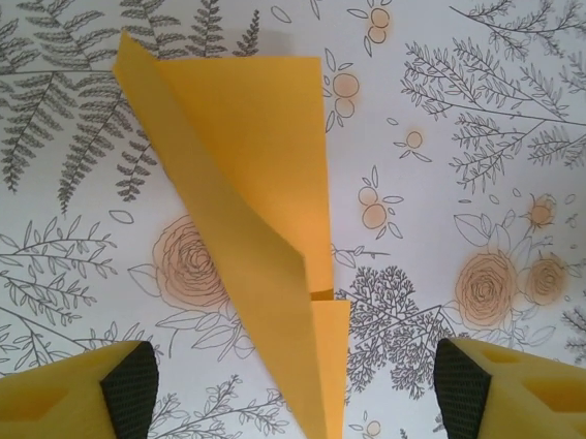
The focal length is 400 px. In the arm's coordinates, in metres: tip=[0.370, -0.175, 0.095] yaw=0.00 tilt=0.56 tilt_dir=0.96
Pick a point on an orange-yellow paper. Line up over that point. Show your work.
Orange-yellow paper: at (233, 125)
Where the gripper would land: (238, 299)
Offset right in the image ≈ 0.000 m
Offset up in the image ≈ 0.067 m
Image right, in the arm's axes = (cos(yaw), sin(yaw)) = (cos(0.00), sin(0.00)) = (1.000, 0.000)
Image up, in the arm's axes = (-sin(yaw), cos(yaw)) = (0.000, 1.000)
Move = offset right × image right + offset up × image up = 0.000 × (1.000, 0.000) + 0.067 × (0.000, 1.000) = (0.000, 0.067) m
Target = tip + move = (0.370, -0.175) + (0.000, 0.067) = (0.370, -0.108) m
Distance to move = √(0.000² + 0.067²) = 0.067 m
Lined up before moving (within 0.02 m)? 0.067 ≥ 0.02, so no
